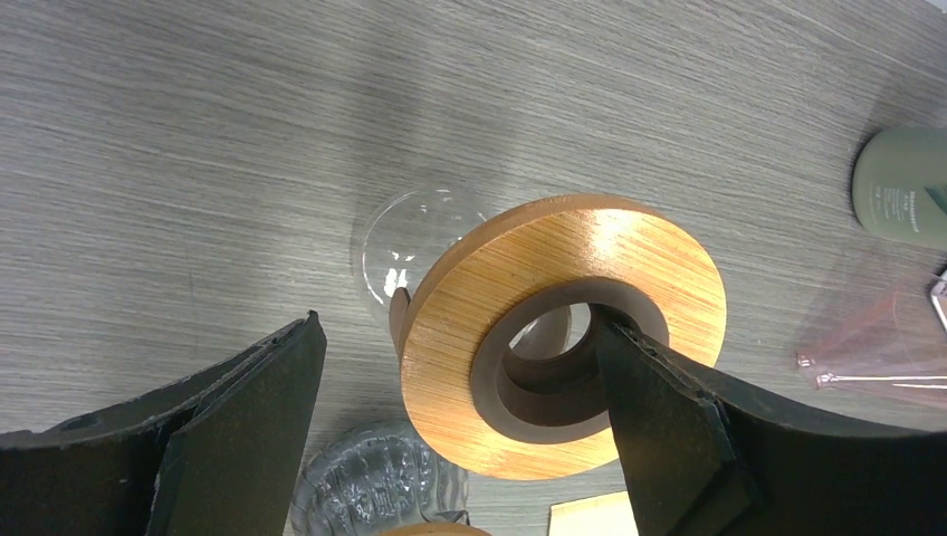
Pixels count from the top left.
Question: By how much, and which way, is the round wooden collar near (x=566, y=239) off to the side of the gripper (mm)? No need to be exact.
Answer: right by 28

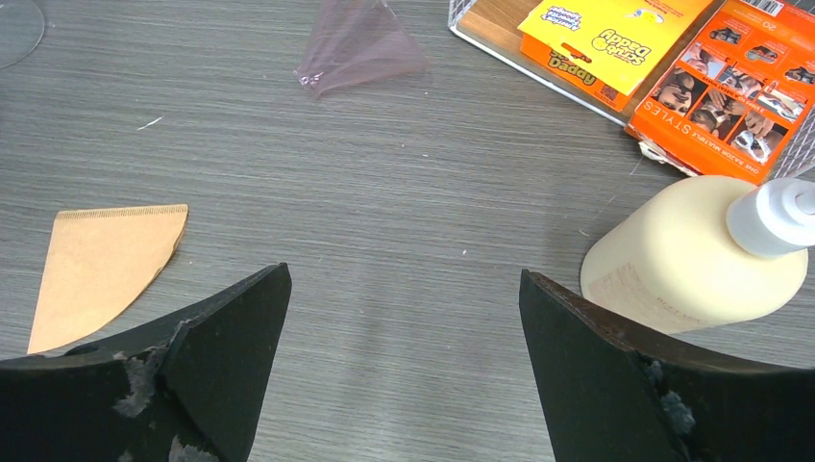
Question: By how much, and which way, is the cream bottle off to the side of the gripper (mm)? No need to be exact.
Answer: right by 142

